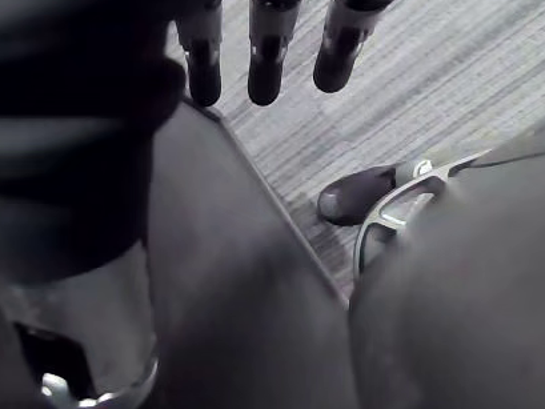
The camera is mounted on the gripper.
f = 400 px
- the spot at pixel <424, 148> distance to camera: 59.4 centimeters
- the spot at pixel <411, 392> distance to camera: 14.4 centimeters
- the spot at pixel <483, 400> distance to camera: 11.9 centimeters
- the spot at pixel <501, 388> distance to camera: 11.7 centimeters
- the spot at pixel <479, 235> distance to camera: 14.1 centimeters
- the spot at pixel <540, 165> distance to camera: 15.6 centimeters
